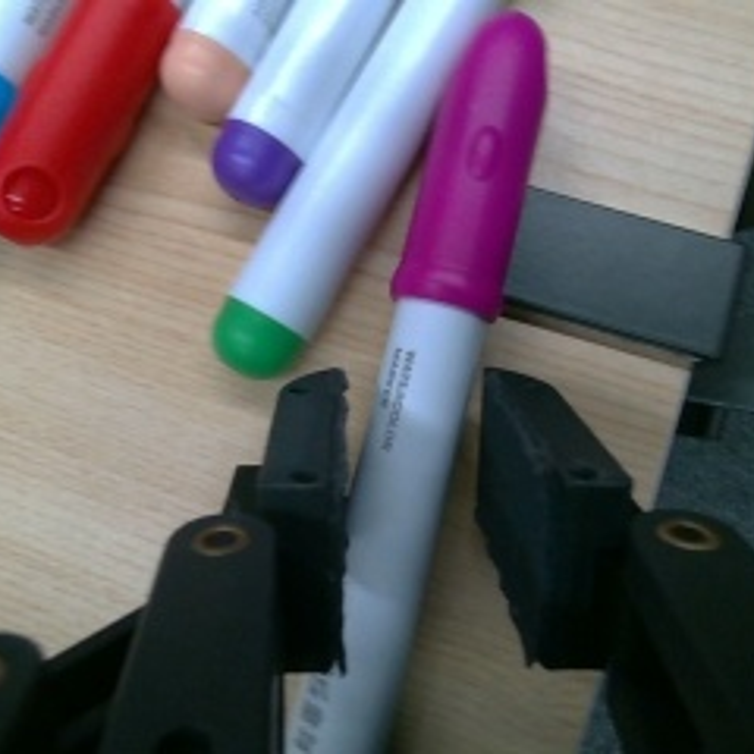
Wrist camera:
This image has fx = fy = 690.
If the arm swaps the places of the magenta-capped marker seen at (x=491, y=111) and the green cap seen at (x=259, y=347), which way does the green cap seen at (x=259, y=347) travel in the image, left or right?
right
Which way do you tap the magenta-capped marker seen at (x=491, y=111), right or left in this view, to open the gap between it and the green cap seen at (x=259, y=347)?
right
If a level laser beam moves downward across the image from its top, which of the magenta marker seen at (x=450, y=274) or the magenta-capped marker seen at (x=491, y=111) does it cross first?
the magenta-capped marker
